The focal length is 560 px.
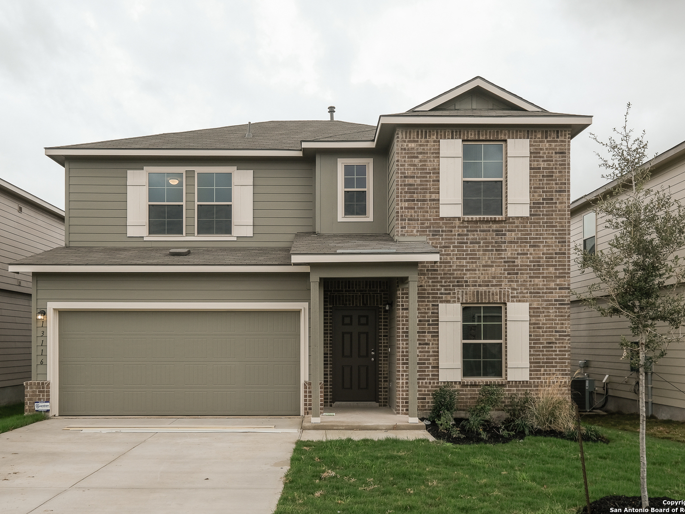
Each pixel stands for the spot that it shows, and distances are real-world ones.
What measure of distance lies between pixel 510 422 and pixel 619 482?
11.7 feet

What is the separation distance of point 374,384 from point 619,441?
469cm

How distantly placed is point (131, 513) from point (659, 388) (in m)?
11.5

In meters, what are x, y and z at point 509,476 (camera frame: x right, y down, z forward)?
(2.00, 2.64, 6.78)

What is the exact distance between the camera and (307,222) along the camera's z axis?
12148 millimetres

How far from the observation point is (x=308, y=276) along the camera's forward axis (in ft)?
36.7

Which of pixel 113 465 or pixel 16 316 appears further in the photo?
pixel 16 316

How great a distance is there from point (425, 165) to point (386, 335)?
3617 millimetres

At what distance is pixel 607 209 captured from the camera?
607cm

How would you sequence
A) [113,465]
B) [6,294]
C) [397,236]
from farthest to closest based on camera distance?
[6,294] > [397,236] > [113,465]

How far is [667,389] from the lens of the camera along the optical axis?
40.3ft

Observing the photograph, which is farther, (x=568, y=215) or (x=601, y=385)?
(x=601, y=385)

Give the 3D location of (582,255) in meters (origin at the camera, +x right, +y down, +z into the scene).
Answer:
(2.82, -0.01, 6.66)

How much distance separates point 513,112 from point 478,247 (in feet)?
8.72

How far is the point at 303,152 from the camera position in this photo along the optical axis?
1183 cm

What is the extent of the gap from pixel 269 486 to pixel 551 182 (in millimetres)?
7635

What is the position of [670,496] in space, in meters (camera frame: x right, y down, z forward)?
(3.46, 2.53, 5.99)

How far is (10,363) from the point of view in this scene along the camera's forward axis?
47.0 feet

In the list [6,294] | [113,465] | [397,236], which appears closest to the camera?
[113,465]

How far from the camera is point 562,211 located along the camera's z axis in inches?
421

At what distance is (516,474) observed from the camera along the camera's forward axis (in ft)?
22.4

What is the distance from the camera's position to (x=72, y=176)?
39.2 ft

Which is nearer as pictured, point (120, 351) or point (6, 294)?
point (120, 351)
